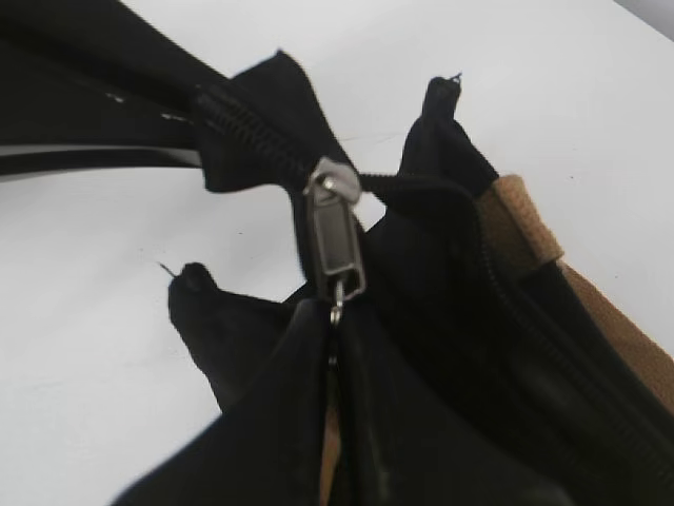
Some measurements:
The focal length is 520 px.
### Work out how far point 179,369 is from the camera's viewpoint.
Roughly 29.3 centimeters from the viewpoint.

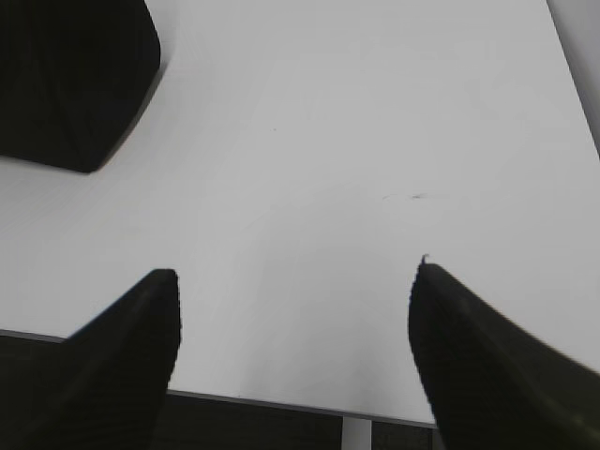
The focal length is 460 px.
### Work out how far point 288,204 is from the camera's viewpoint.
Roughly 33.7 centimeters from the viewpoint.

